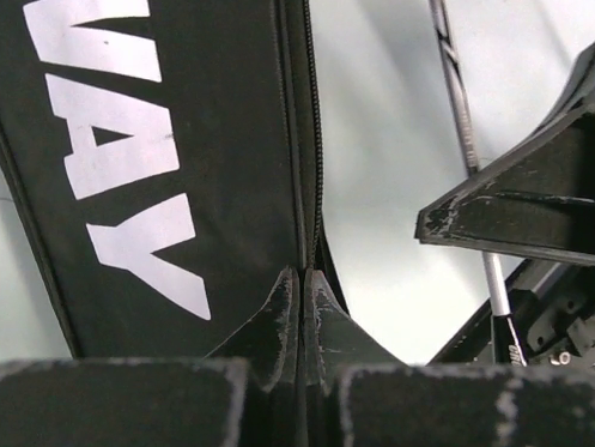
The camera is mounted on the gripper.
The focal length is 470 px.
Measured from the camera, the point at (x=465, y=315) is 32.8 centimeters away.
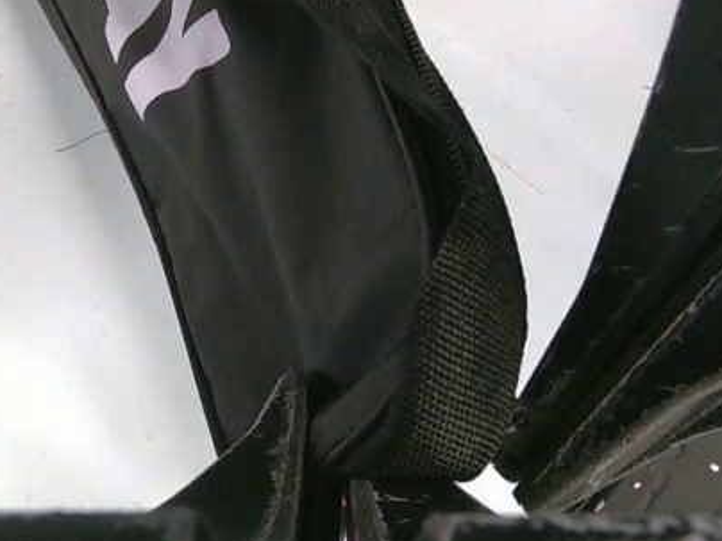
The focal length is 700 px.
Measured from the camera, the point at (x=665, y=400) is 9.3 centimeters away.
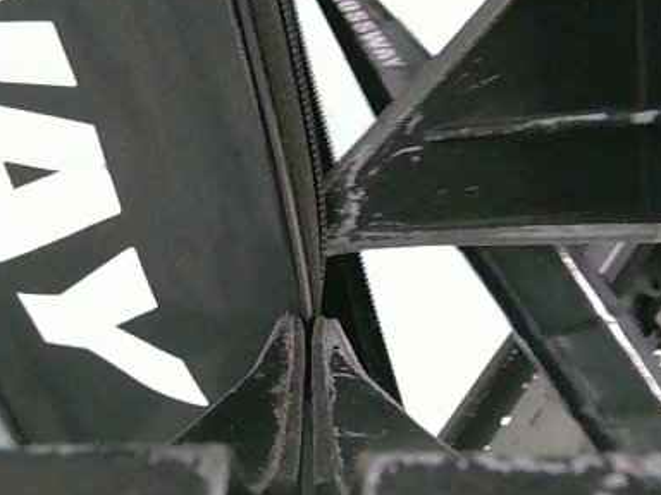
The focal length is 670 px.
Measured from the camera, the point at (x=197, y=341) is 20.4 centimeters away.
